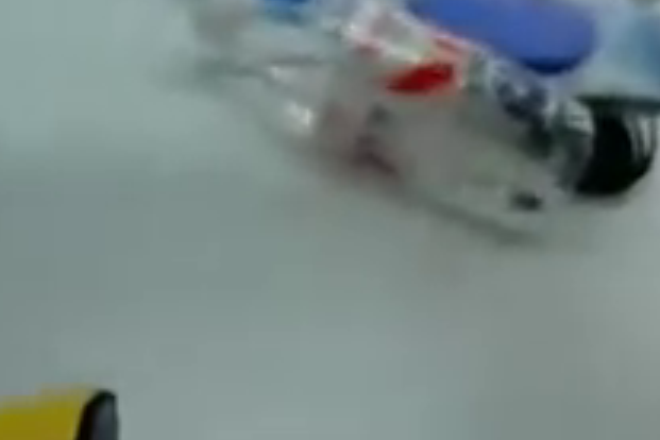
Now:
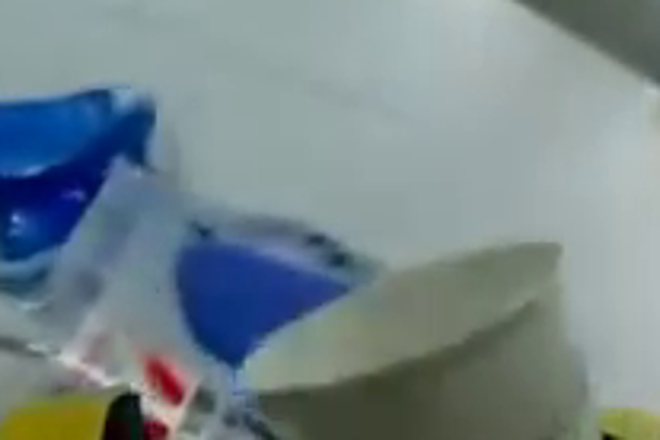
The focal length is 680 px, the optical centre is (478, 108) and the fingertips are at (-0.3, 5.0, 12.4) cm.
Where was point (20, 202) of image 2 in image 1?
out of view
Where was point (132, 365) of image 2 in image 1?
[415, 36]
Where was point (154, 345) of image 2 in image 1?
[426, 28]
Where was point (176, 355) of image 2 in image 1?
[446, 36]
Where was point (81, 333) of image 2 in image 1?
[359, 17]
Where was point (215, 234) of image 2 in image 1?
out of view
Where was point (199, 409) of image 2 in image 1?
[474, 76]
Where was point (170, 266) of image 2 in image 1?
out of view
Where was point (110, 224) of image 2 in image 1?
out of view
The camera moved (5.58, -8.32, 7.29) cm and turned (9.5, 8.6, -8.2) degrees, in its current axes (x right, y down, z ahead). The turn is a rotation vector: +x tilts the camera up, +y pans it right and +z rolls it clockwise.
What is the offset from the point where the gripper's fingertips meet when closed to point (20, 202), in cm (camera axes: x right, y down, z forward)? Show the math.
In image 1: out of view, so can't triangulate
Depth ≈ 26.2 cm
Right of the camera ≈ -21.4 cm
Down from the camera ≈ 4.4 cm
Offset = (right, down, depth) − fingertips = (-21.4, 4.4, 26.2) − (-0.3, 5.0, 12.4) = (-21.1, -0.6, 13.8) cm
If I closed now, would that point be between the fingertips? no
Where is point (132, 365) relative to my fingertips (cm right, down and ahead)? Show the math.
In image 1: (415, 36)
Lens distortion: too large to triangulate
Depth ≈ 20.4 cm
Right of the camera ≈ -12.2 cm
Down from the camera ≈ 9.0 cm
Offset = (right, down, depth) − fingertips = (-12.2, 9.0, 20.4) − (-0.3, 5.0, 12.4) = (-11.9, 4.0, 8.0) cm
If I closed now, would that point be between the fingertips? no
